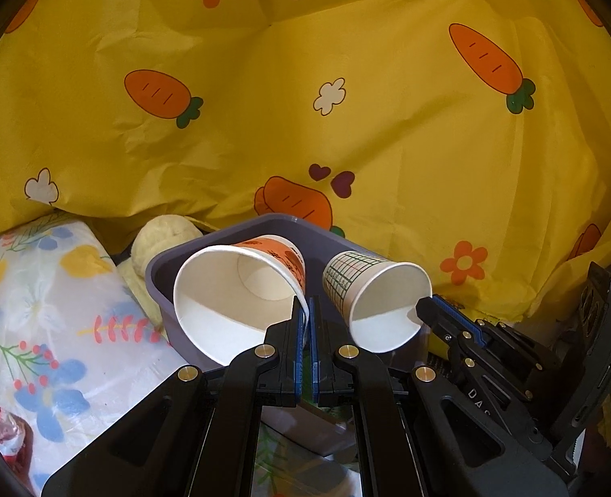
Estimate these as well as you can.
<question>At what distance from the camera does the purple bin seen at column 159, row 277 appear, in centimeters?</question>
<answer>18.1 cm.</answer>
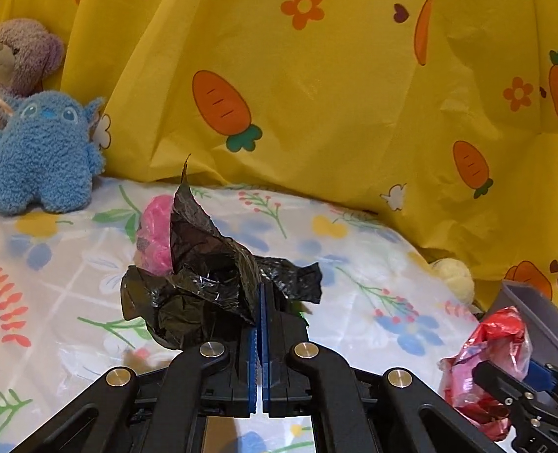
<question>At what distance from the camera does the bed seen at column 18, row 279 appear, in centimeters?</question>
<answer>21.0 cm.</answer>
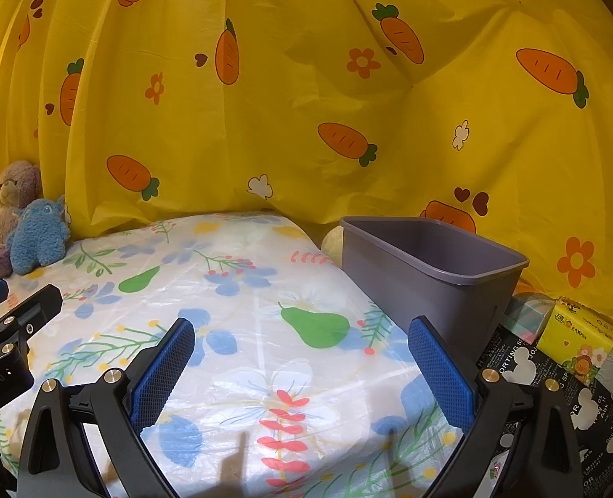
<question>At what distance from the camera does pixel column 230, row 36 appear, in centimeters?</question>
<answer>39.7 cm.</answer>
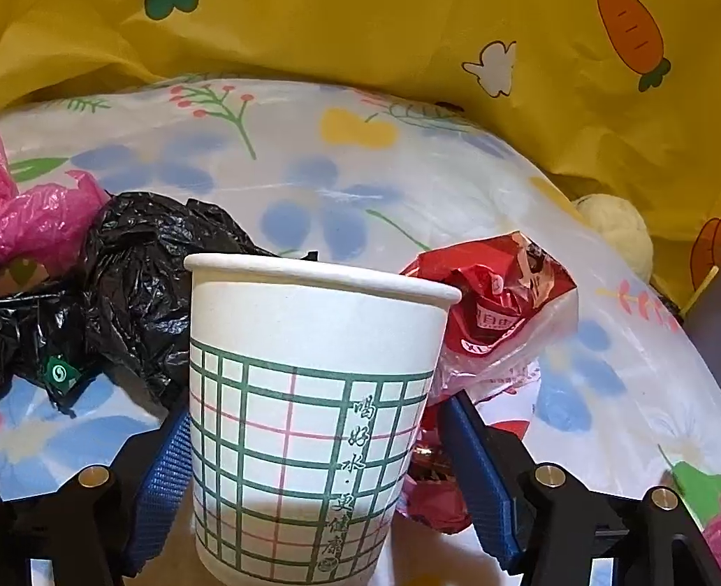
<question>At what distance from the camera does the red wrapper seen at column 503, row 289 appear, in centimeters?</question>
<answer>11.0 cm.</answer>
